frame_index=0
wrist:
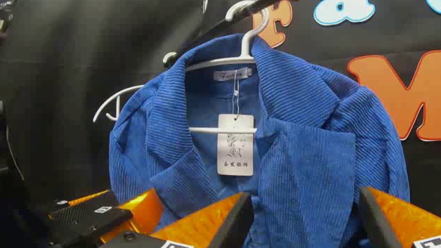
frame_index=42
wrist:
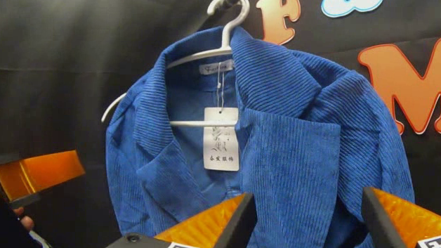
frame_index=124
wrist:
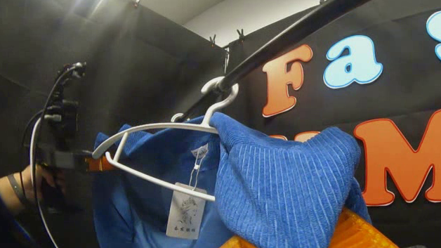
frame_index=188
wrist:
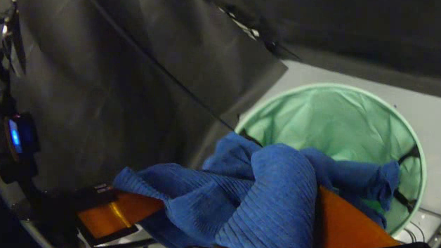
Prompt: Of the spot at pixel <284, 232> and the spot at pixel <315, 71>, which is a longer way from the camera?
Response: the spot at pixel <315, 71>

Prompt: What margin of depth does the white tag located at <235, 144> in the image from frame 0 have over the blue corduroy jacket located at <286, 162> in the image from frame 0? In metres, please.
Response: 0.071 m

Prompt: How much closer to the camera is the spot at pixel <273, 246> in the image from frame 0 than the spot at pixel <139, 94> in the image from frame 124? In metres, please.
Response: 0.783 m

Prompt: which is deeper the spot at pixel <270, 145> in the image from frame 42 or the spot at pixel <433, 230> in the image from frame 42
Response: the spot at pixel <270, 145> in the image from frame 42

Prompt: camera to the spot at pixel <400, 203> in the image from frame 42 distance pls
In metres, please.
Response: 0.090 m

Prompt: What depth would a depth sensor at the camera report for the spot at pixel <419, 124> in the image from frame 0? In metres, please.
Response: 0.466 m

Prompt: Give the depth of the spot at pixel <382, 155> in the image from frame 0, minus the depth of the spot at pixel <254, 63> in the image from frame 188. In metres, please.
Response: -0.727 m

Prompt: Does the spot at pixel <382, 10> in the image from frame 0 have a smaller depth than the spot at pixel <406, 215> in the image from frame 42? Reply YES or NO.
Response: NO

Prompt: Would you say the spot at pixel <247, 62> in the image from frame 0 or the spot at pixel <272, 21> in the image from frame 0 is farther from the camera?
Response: the spot at pixel <272, 21> in the image from frame 0

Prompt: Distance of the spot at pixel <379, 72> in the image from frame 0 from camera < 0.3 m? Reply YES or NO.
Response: NO

